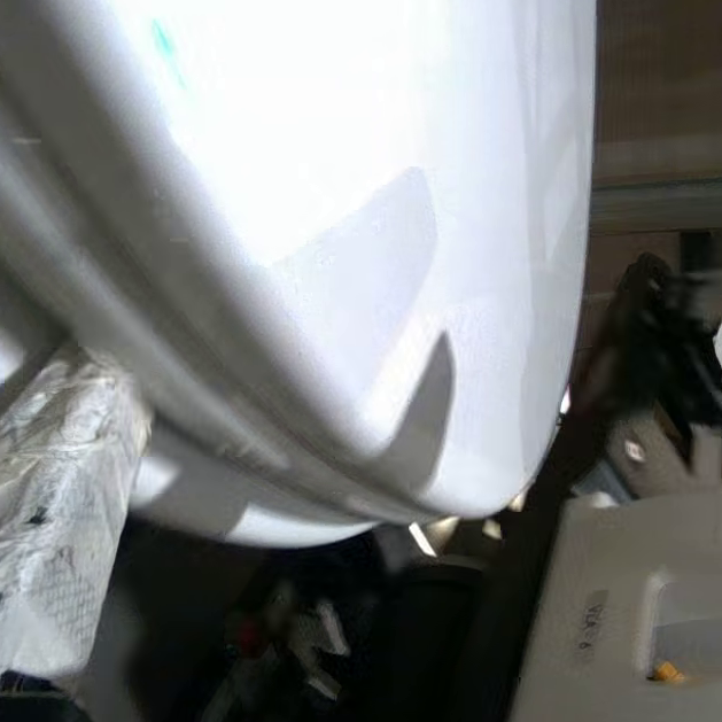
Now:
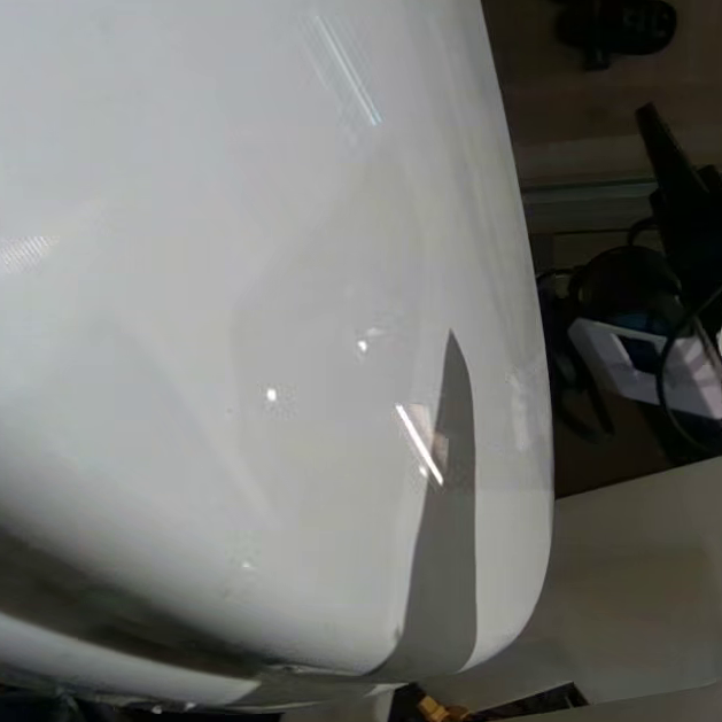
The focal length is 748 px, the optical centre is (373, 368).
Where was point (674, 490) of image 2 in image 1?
out of view
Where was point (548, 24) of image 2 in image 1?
out of view
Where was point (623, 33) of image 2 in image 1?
out of view
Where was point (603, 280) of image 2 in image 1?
out of view
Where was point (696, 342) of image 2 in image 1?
out of view
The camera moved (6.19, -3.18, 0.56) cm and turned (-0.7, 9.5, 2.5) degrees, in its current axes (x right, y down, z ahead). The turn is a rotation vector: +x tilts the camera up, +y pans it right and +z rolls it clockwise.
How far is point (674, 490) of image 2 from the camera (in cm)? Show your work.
In image 1: out of view, so can't triangulate
Estimated depth ≈ 30.3 cm
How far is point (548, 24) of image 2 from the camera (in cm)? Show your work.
In image 1: out of view, so can't triangulate
Estimated depth ≈ 143.8 cm
